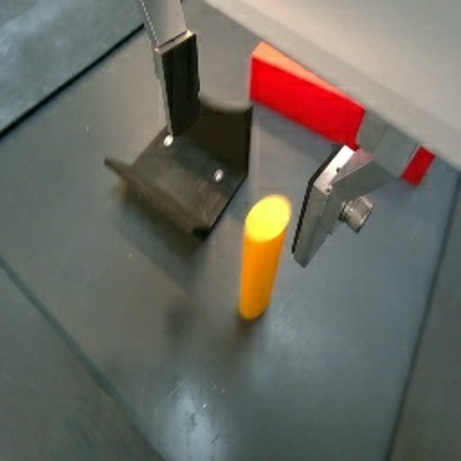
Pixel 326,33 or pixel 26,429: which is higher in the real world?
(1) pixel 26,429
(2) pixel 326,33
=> (2) pixel 326,33
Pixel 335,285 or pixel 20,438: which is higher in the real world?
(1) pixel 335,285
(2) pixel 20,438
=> (2) pixel 20,438
